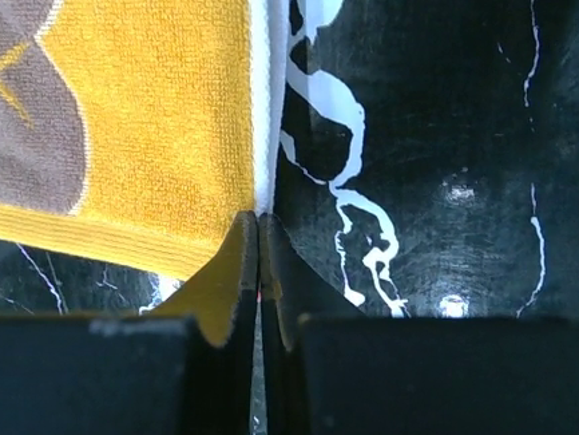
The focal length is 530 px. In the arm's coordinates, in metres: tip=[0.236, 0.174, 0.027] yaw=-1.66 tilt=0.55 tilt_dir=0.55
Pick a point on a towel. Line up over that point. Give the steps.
Towel: pixel (52, 58)
Spot straight below the gripper: (280, 195)
Offset right in the image ~ -0.069 m
Offset up in the image ~ 0.041 m
Image right, in the arm's axes = (cos(yaw), sin(yaw)) = (cos(-1.66), sin(-1.66)) = (-0.089, -0.996)
Image up, in the arm's axes = (-sin(yaw), cos(yaw)) = (0.996, -0.089)
Move = offset right * image right + offset up * image up = -0.069 * (-0.089, -0.996) + 0.041 * (0.996, -0.089) = (0.047, 0.065) m
Target = tip + move = (0.236, 0.174) + (0.047, 0.065) = (0.283, 0.239) m
Length of the move = sqrt(0.047**2 + 0.065**2) = 0.080 m
Lined up already (within 0.02 m)? 0.080 >= 0.02, so no
